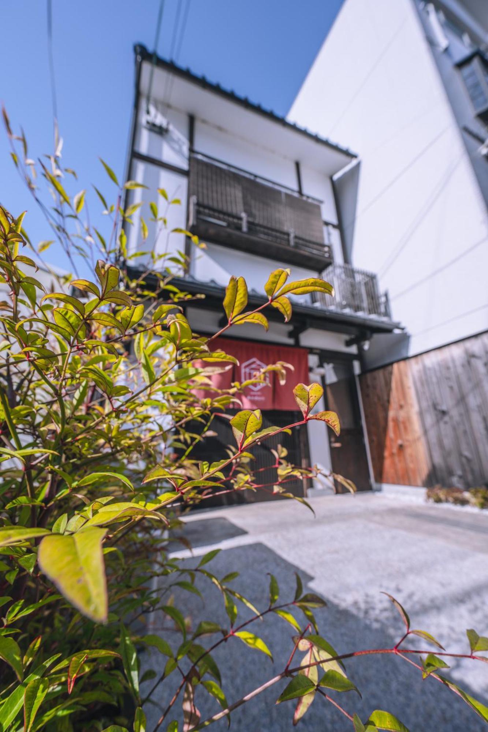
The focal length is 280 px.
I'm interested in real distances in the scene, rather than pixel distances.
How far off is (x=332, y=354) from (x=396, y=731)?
4.75 metres

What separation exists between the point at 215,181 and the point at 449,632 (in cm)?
530

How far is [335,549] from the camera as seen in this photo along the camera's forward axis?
197cm

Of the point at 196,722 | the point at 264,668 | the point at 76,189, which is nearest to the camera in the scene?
the point at 196,722

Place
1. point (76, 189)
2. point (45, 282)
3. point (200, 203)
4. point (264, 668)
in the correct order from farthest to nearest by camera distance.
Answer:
point (200, 203) > point (45, 282) > point (264, 668) > point (76, 189)

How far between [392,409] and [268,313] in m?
2.50

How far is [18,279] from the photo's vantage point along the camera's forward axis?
14.4 inches

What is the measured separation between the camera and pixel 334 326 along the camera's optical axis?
172 inches

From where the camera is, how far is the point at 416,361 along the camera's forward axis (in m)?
4.16

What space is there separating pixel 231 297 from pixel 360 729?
1.62 ft

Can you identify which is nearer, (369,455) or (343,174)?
(369,455)

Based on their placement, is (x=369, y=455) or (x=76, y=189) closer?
(x=76, y=189)

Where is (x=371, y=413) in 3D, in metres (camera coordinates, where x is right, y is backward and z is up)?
(2.13, -4.68, -0.79)

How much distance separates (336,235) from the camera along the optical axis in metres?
5.77

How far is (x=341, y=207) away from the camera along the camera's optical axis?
600 centimetres

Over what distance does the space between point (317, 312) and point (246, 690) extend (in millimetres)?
3676

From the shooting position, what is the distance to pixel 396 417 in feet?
14.1

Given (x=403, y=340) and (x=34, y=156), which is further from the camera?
(x=403, y=340)

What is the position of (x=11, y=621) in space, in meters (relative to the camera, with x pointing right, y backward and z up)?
(-0.28, -0.34, -0.31)

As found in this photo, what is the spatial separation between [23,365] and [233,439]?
2723mm

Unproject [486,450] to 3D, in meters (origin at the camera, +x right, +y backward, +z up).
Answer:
(2.87, -3.31, -1.00)

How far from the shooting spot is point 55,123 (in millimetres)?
695

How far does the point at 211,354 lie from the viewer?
44 cm
